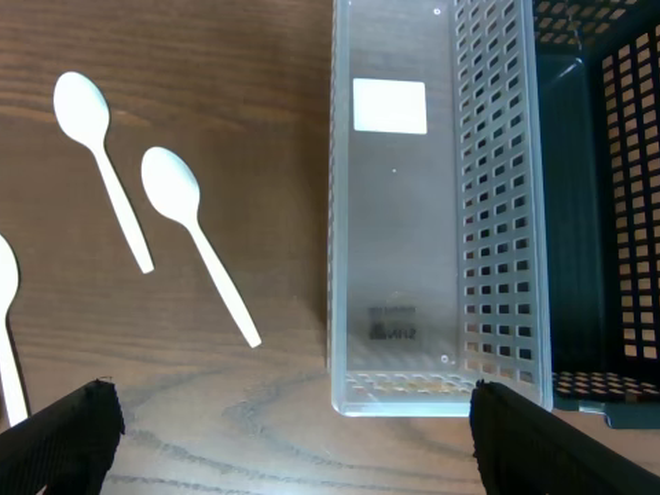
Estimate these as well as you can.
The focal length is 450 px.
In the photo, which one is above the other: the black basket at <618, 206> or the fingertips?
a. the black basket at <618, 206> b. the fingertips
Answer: a. the black basket at <618, 206>
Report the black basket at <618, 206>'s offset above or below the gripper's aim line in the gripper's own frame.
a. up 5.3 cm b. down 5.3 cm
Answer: b. down 5.3 cm
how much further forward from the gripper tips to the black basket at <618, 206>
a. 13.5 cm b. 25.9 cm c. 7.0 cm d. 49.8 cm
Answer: b. 25.9 cm
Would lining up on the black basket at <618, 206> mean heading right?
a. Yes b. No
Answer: a. Yes
